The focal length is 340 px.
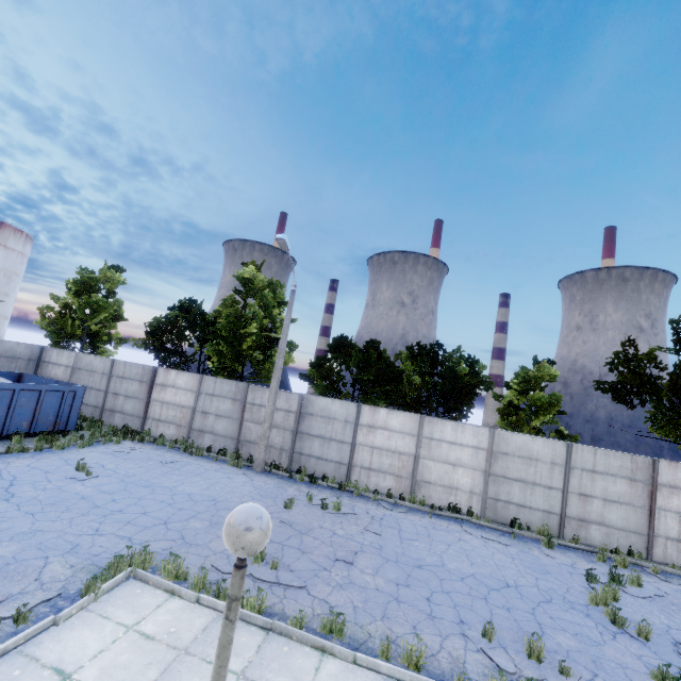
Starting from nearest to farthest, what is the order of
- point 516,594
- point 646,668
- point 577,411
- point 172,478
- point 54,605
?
point 54,605
point 646,668
point 516,594
point 172,478
point 577,411

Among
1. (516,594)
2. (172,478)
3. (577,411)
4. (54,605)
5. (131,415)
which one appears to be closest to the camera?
(54,605)

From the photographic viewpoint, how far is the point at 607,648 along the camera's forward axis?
707 cm

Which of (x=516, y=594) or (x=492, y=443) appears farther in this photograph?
(x=492, y=443)

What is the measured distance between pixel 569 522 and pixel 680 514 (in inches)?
148

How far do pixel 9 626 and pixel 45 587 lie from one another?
0.95 meters

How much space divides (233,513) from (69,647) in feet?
17.6

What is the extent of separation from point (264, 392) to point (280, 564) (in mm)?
9677

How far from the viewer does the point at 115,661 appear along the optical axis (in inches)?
191

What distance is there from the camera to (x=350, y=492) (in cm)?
1472

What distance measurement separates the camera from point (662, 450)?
225ft

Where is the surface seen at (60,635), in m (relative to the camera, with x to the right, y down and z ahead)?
(-4.22, 4.44, 5.12)

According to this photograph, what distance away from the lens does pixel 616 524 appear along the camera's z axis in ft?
42.7

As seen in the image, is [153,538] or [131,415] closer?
[153,538]

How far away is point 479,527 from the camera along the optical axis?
510 inches

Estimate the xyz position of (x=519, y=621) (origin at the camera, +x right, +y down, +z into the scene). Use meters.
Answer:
(3.93, 6.17, 7.47)

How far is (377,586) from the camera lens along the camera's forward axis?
787 centimetres

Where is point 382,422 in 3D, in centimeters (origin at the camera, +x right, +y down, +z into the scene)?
(194, 380, 1568)

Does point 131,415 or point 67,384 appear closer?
point 67,384

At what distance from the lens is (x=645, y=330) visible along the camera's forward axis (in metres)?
79.0

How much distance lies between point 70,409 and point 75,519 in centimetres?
969

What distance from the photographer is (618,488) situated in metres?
13.1

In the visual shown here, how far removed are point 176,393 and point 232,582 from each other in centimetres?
1822
